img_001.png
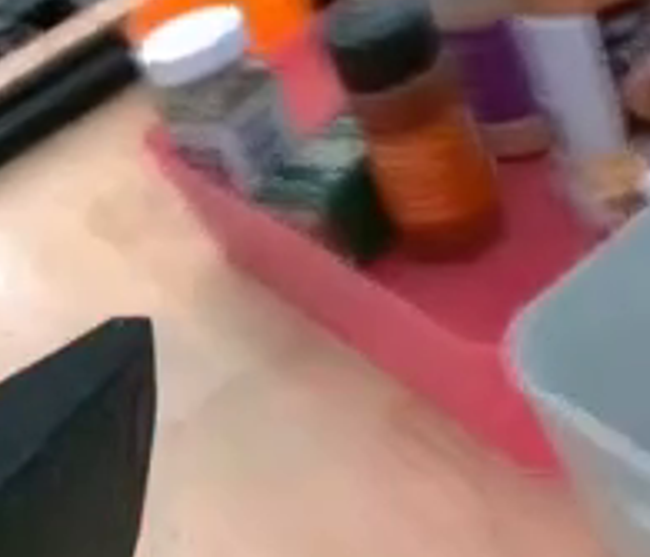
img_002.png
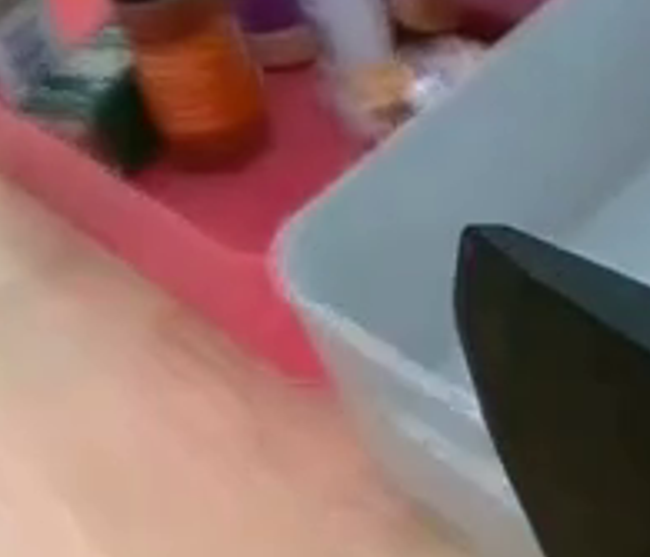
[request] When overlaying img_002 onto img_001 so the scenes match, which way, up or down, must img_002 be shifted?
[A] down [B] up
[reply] A
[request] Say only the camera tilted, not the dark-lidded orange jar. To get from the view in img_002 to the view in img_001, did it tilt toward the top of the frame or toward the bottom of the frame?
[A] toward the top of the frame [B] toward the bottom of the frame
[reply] A
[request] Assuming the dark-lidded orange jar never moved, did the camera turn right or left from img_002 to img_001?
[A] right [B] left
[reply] B
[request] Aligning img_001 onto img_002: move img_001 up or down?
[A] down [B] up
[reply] B
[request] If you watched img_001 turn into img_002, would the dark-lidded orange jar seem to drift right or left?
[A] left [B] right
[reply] A
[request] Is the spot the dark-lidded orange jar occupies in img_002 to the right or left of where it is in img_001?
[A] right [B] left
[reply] B
